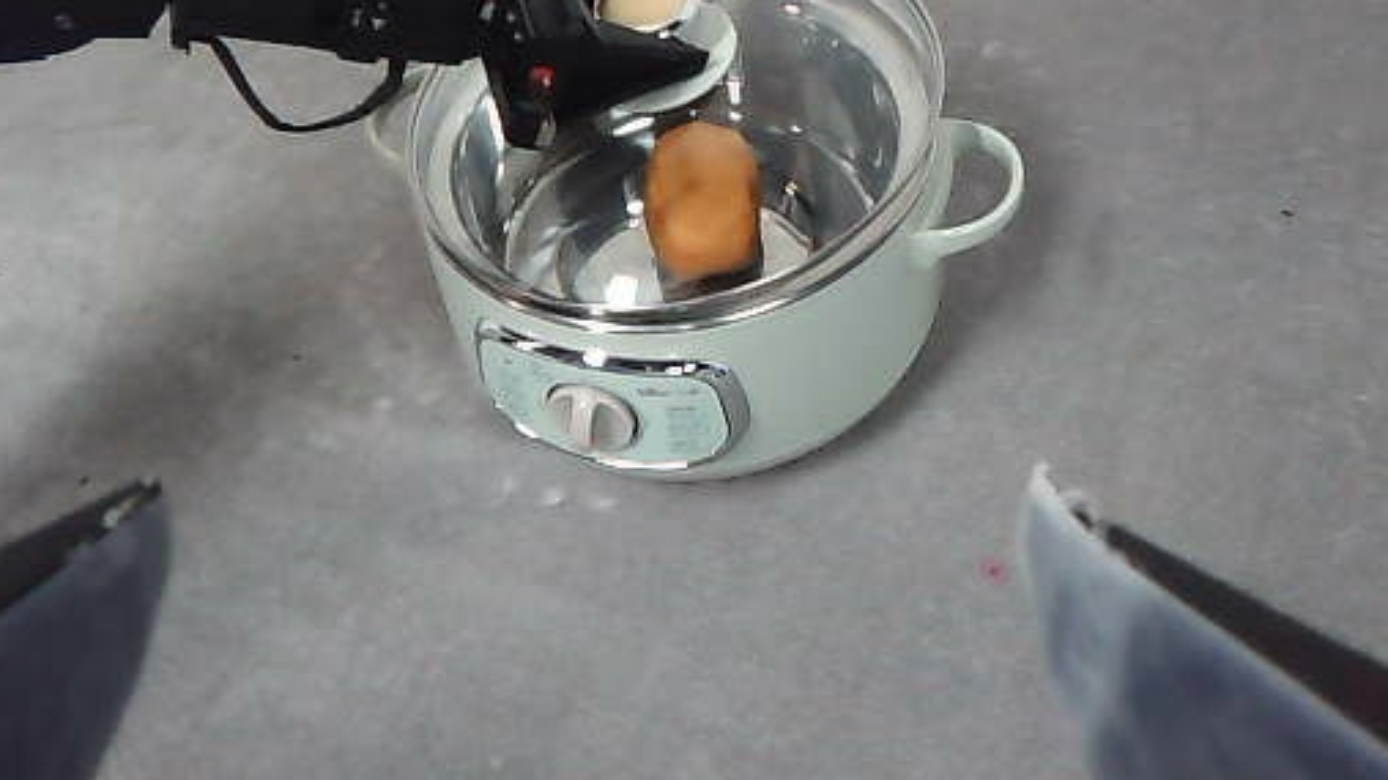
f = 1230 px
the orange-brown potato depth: 22 inches
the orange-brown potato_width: 2 inches
